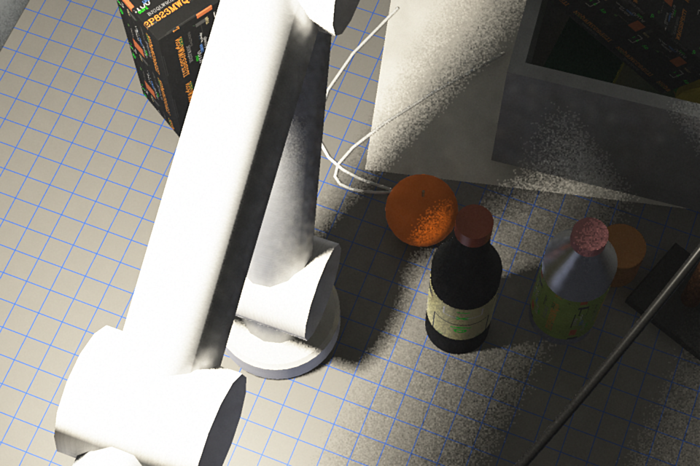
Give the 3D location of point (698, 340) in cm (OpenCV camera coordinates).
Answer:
(31.9, 9.9, 129.9)

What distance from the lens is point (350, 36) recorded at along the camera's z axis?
4.768ft

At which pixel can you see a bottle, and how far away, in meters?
[464,284], 1.171 meters

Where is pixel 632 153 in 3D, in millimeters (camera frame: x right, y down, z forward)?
(260, -73, 1305)

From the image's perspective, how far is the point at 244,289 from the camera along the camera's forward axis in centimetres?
118.2

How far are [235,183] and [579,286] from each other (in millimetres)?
410

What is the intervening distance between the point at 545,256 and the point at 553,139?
0.515 ft

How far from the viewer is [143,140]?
140.6 cm

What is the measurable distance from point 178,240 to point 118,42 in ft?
2.018

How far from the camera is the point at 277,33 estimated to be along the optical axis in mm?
893

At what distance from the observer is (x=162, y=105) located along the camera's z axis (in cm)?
138.2

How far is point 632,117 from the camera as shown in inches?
49.14

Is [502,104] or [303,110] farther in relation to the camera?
[502,104]

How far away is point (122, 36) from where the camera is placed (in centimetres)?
145.5

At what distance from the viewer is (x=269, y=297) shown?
1.179 m

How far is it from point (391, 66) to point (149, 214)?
288 mm

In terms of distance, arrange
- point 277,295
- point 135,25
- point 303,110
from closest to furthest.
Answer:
1. point 303,110
2. point 277,295
3. point 135,25

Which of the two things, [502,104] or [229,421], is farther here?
[502,104]
